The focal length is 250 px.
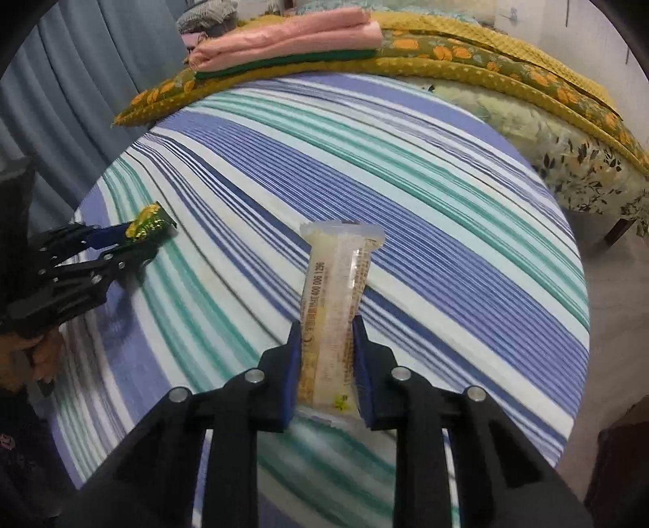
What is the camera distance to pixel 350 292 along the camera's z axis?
0.11 metres

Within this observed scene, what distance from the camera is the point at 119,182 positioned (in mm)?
259

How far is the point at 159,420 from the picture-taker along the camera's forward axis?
5.2cm

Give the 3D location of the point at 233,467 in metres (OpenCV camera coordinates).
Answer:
(-0.021, 0.046, 0.042)

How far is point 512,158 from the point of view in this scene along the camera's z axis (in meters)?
0.19

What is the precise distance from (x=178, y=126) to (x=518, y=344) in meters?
0.48

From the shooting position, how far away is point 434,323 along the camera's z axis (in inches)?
5.19

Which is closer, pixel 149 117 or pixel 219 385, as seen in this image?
pixel 219 385

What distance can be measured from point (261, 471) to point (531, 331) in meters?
0.19

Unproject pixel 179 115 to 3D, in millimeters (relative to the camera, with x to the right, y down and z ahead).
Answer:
(-256, -273, 327)

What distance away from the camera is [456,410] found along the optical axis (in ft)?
0.21

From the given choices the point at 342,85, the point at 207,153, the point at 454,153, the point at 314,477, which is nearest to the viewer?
the point at 314,477

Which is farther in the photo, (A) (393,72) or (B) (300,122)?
(A) (393,72)

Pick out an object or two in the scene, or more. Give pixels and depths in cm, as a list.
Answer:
- pale wrapper [337, 293]: 11.4 cm

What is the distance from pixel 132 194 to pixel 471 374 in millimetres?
373

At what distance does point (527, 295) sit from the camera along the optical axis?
0.13 metres

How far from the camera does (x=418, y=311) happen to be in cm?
13.6

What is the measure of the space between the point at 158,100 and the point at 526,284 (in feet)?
2.12
